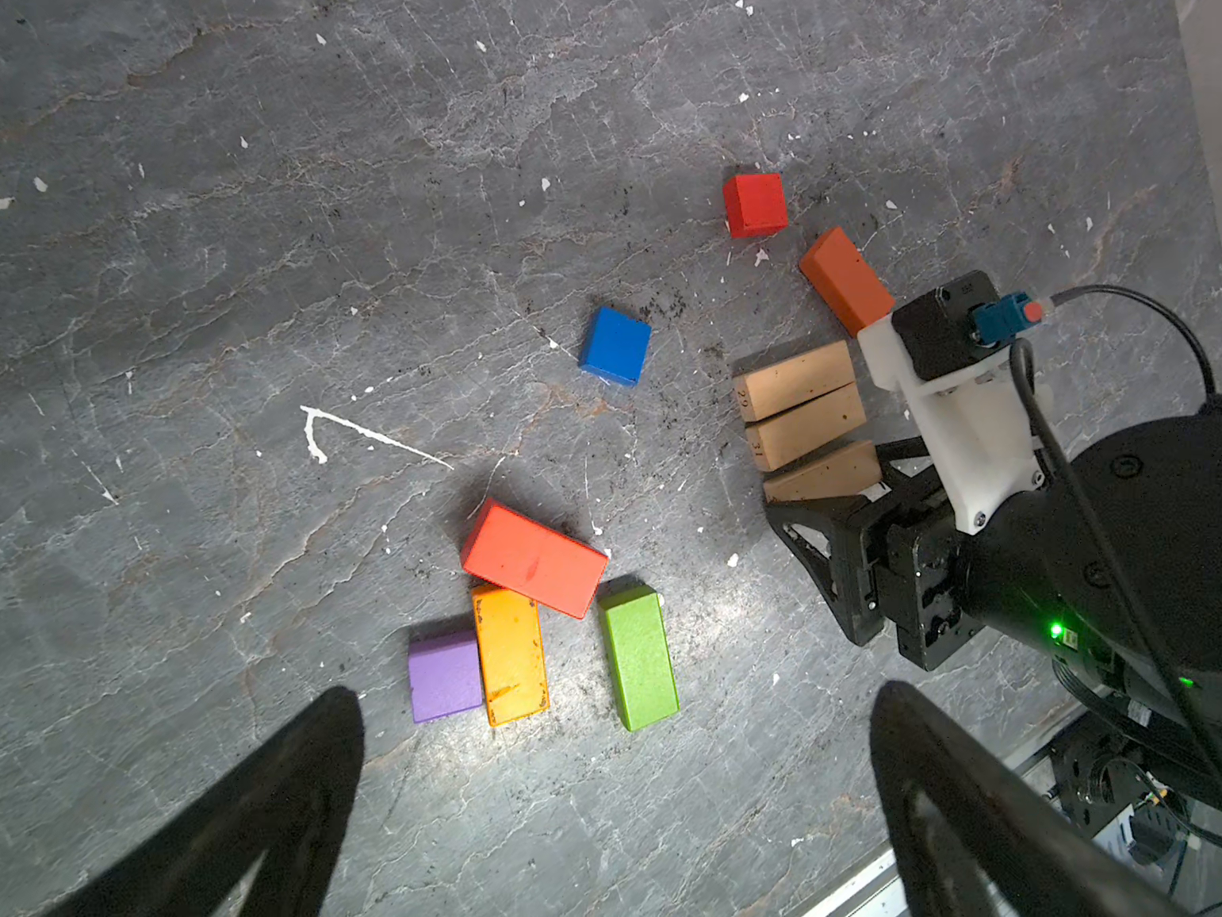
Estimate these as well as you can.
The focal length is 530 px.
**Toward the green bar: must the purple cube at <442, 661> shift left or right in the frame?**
right

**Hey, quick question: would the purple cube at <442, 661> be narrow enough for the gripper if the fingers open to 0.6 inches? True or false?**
false

